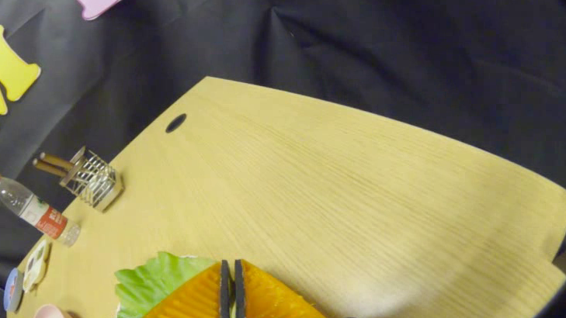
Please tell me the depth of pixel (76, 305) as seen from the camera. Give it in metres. approx. 0.199 metres
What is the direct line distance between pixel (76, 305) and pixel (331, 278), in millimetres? approx. 363 millimetres
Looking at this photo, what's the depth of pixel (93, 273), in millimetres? approx. 241 millimetres
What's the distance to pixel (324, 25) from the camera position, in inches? approx. 26.2 inches
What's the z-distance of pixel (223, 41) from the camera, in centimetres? approx. 73.6 centimetres
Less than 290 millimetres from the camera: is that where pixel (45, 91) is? nope
